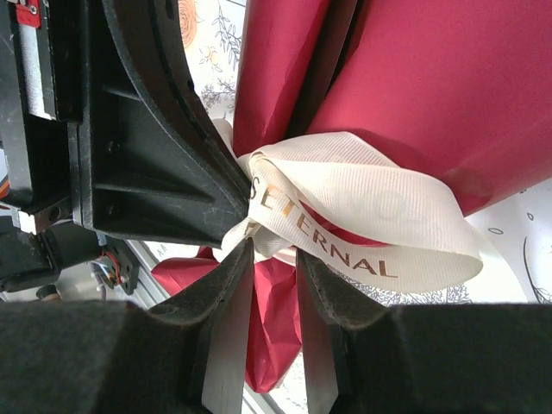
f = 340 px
Which sits closer to the camera, point (314, 153) or point (67, 180), in this frame? -> I'd say point (314, 153).
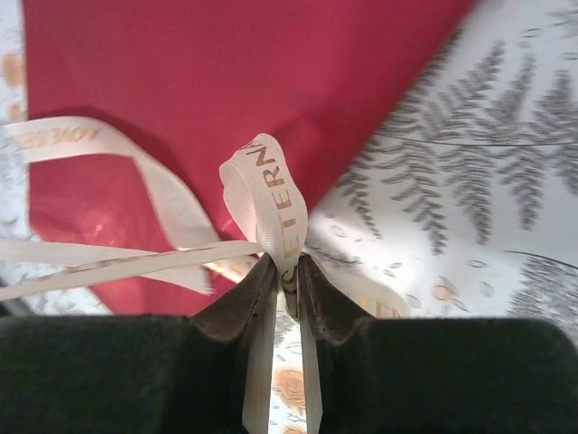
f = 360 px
Which sits closer to the camera, point (25, 30) or point (533, 134), in this frame? -> I'd say point (533, 134).
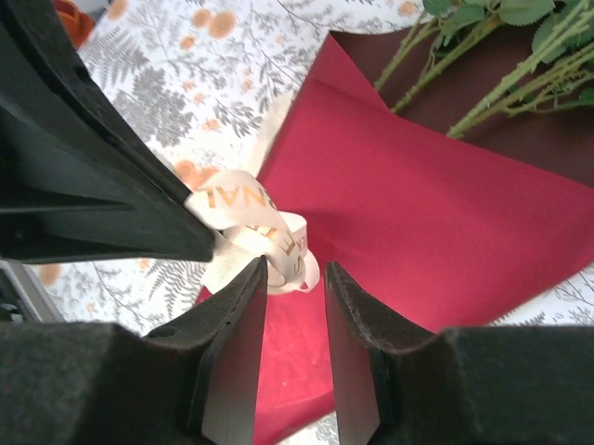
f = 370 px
Which sits closer to the camera, point (562, 80) or point (100, 120), in this frame? -> I'd say point (100, 120).
